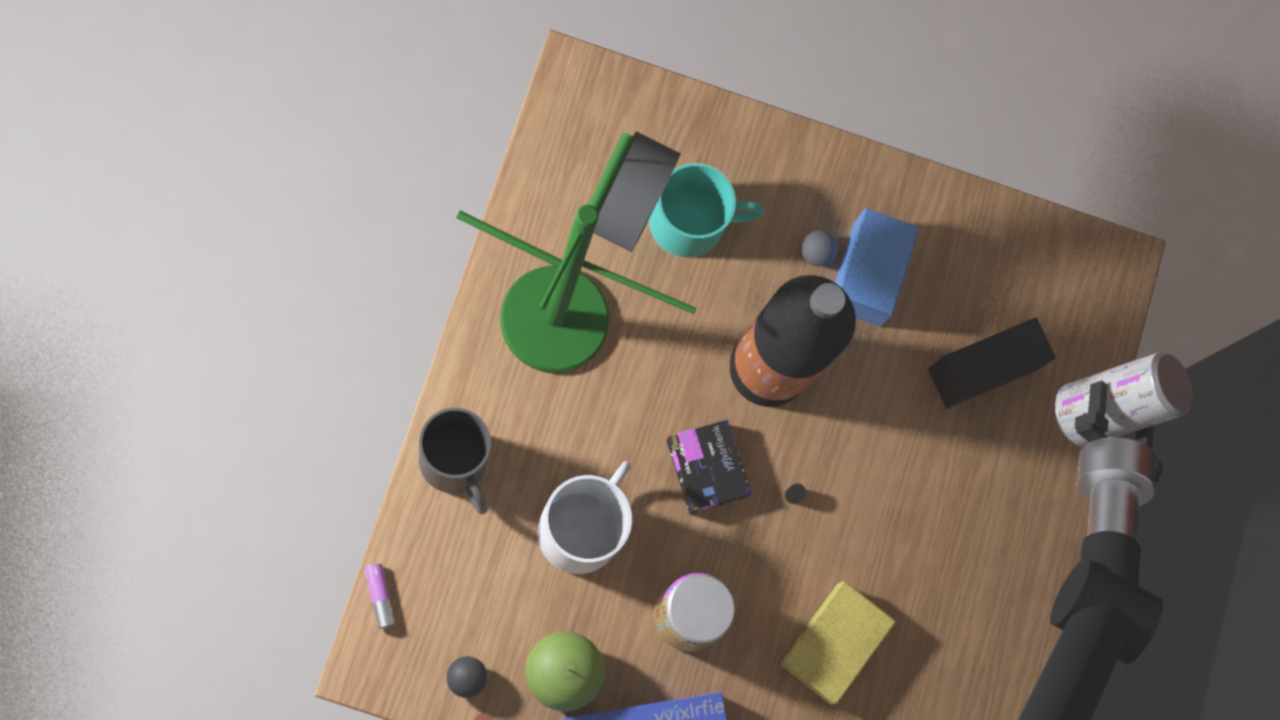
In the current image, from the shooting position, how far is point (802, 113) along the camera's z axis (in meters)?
3.152

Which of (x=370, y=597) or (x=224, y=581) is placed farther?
(x=224, y=581)

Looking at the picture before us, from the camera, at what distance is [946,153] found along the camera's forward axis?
316.7cm

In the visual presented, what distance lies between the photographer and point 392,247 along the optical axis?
302.3 centimetres

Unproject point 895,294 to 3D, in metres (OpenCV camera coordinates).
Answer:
(0.276, -0.071, 2.063)

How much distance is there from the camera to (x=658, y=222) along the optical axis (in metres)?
2.059

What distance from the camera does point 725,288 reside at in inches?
82.85

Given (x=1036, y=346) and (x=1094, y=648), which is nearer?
(x=1094, y=648)

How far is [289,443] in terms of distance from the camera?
2.938 m

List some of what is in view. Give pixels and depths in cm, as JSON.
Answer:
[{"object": "jar", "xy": [694, 612], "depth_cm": 192.5}, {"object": "box", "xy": [708, 466], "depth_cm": 203.1}]

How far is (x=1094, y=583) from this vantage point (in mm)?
1742

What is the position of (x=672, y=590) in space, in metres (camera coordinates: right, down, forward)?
(0.033, 0.234, 1.935)

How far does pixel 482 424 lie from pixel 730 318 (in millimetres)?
326

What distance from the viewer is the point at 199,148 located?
3020 millimetres

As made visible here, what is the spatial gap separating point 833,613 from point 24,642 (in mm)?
1395

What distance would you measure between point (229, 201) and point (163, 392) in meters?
0.321

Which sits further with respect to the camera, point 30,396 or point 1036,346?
point 30,396

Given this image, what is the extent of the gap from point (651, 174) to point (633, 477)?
394 mm
